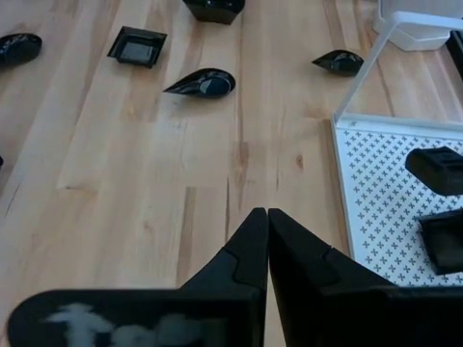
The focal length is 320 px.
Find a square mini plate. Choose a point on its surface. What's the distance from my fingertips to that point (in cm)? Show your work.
Where the fingertips would meet: at (273, 226), depth ≈ 10.9 cm
Square mini plate: at (137, 44), depth ≈ 41.7 cm
Forward = object depth - fingertip depth = 41.7 - 10.9 = 30.8 cm
Right of the fingertips ≈ -15.1 cm
Down from the fingertips ≈ -19.0 cm
Straight-line distance = √(forward² + right² + down²) = √(30.8² + (-15.1)² + (-19.0)²) = 39.2 cm
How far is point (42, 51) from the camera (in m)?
0.404
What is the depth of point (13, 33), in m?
0.412
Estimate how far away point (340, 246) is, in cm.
32.2
